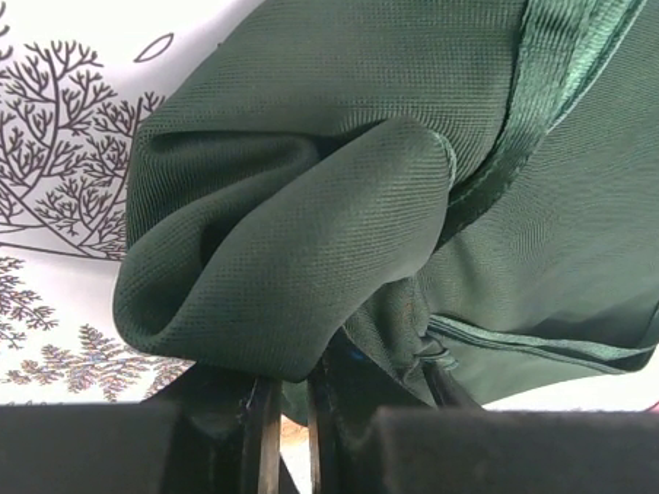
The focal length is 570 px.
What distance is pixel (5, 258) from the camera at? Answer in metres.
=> 0.114 m
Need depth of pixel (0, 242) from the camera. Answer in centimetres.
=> 11.1 cm
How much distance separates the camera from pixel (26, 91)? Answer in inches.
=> 3.4 in
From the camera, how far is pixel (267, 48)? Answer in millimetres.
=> 94 mm
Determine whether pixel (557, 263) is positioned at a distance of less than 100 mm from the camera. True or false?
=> False
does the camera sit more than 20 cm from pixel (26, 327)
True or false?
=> False
